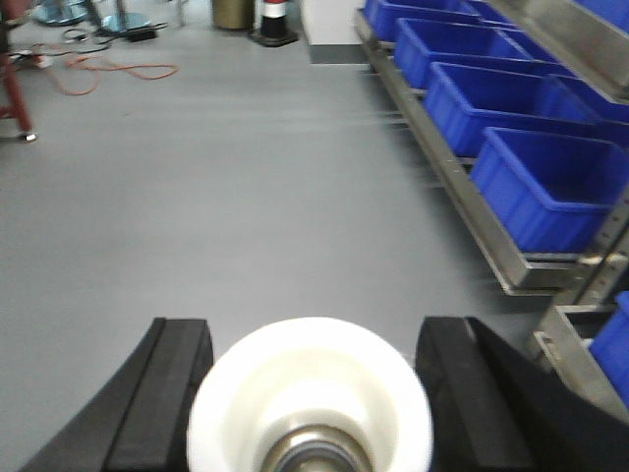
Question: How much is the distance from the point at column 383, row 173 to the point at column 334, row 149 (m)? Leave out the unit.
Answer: 0.25

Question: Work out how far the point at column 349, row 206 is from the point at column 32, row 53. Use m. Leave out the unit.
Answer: 1.82

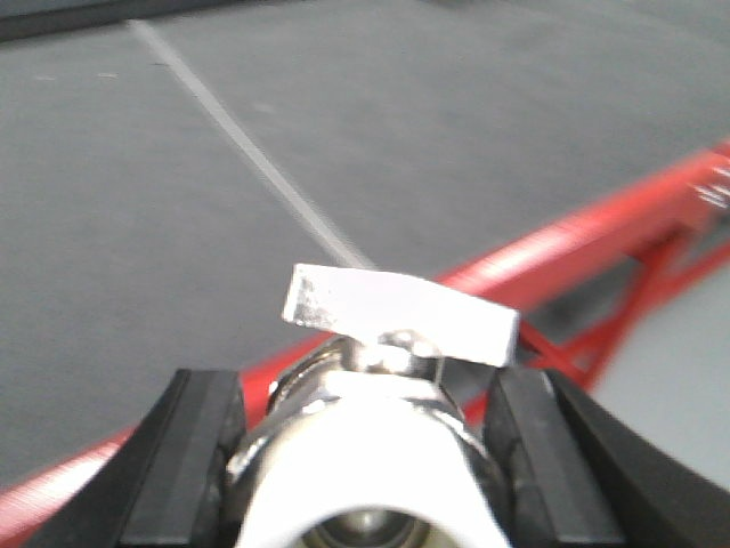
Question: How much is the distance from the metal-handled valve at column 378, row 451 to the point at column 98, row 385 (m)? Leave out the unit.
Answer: 0.50

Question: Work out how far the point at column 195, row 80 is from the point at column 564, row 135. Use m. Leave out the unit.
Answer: 0.60

